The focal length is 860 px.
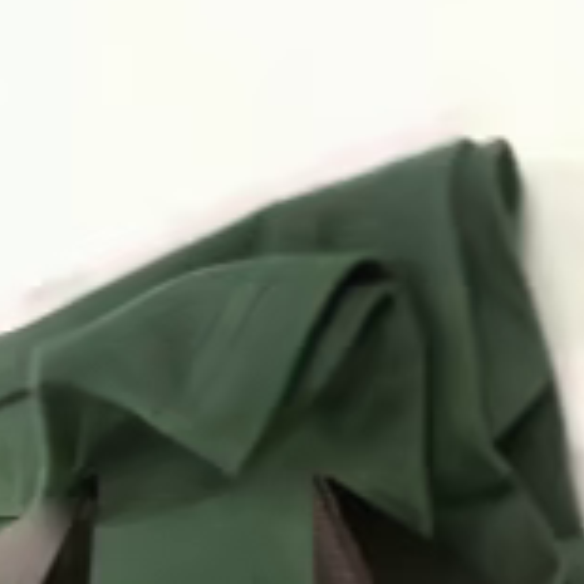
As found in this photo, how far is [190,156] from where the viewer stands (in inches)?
8.64

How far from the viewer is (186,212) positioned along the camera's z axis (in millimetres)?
225

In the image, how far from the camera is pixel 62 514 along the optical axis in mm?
161

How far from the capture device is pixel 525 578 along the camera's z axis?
17.9cm

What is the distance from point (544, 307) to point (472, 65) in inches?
1.92

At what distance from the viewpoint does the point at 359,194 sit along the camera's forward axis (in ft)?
0.62

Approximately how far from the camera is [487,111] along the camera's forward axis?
173mm

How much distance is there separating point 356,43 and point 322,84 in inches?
0.46

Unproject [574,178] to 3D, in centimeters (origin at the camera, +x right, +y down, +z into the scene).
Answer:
(5.1, -2.1, 16.7)

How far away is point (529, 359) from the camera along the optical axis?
0.581 feet

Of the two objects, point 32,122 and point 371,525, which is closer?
point 371,525

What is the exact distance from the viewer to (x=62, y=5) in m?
0.23

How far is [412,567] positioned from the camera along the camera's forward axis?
14.4 centimetres

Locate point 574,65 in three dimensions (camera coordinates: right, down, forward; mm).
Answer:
(49, -40, 162)

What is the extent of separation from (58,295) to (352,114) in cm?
11.8

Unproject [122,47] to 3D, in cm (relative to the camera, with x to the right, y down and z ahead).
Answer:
(-4.4, -6.4, 22.4)

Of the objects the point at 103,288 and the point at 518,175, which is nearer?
the point at 518,175

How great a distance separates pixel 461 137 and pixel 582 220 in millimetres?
28

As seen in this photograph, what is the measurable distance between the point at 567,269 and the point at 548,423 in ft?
0.10

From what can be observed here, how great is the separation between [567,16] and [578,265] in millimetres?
45
